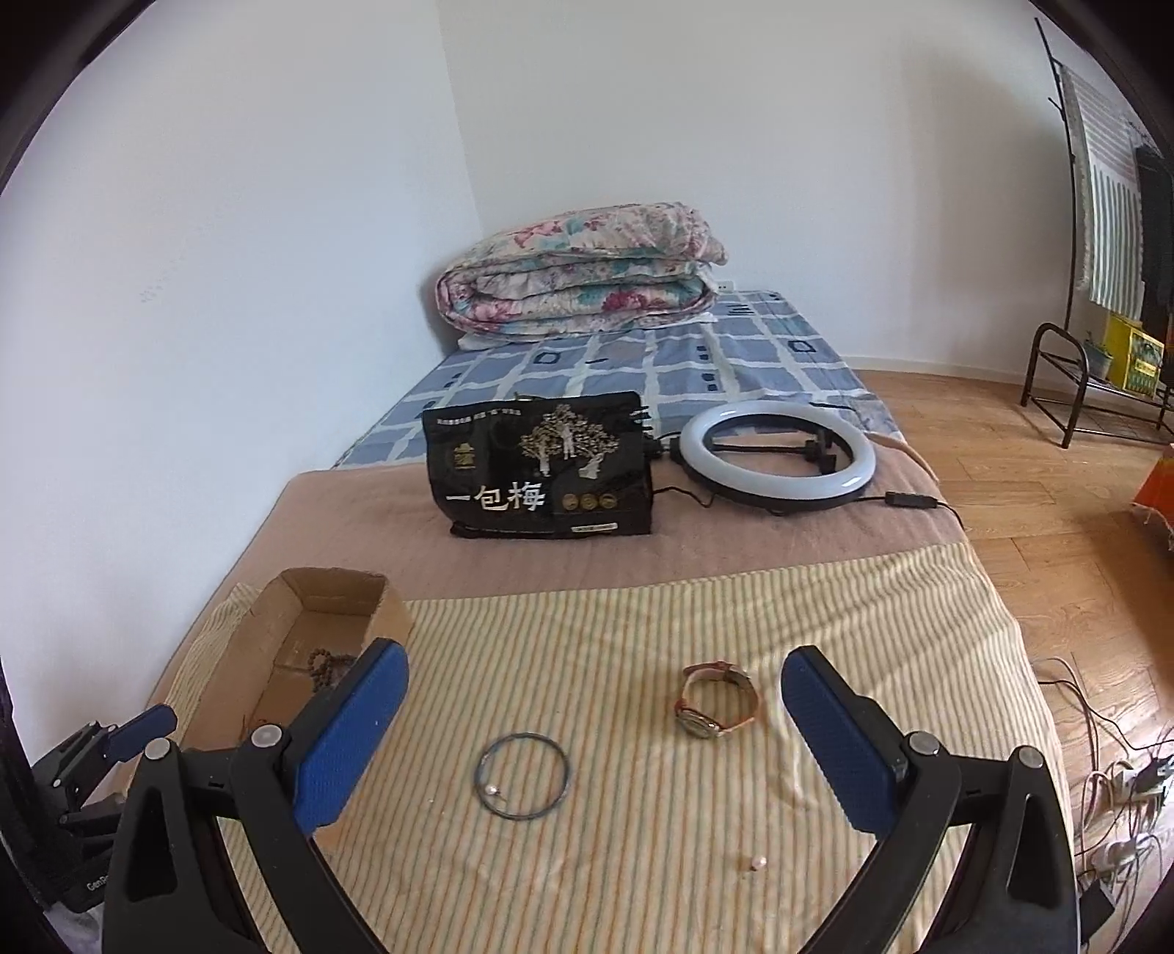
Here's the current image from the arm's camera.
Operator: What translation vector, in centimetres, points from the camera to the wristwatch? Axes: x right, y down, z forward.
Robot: (7.2, 14.3, 28.0)
